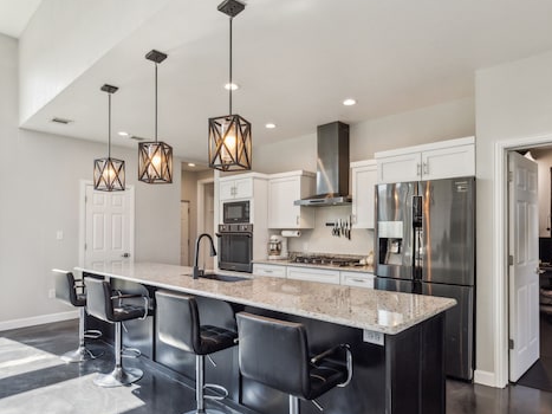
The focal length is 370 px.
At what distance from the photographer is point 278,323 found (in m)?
1.69

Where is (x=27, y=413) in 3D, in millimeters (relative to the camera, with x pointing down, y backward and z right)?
(1459, -2509, -1755)

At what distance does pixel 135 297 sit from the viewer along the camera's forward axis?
10.9 ft

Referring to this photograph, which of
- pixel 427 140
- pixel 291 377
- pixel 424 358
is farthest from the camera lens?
pixel 427 140

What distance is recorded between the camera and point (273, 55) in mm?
2993

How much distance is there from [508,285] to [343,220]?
2122 millimetres

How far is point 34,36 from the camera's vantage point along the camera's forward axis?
173 inches

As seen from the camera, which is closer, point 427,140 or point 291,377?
point 291,377

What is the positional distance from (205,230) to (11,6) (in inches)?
207

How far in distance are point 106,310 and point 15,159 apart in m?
3.21

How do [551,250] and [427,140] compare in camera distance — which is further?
[551,250]

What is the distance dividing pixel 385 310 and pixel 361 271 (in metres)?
2.07

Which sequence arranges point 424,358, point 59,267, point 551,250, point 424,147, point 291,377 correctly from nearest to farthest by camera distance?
point 291,377 < point 424,358 < point 424,147 < point 59,267 < point 551,250

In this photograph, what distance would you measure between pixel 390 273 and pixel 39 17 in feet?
15.7

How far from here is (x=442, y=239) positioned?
3.36 metres

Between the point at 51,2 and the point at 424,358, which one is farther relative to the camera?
the point at 51,2

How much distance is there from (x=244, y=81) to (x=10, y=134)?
3448 mm

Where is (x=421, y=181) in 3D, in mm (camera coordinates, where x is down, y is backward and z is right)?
(-228, -3525, 1342)

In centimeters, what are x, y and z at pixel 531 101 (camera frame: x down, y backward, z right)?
(-83, -307, 201)

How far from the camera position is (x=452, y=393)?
117 inches

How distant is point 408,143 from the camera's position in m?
4.46

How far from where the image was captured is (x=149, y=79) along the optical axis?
11.2 ft

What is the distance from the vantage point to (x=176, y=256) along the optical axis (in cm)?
662
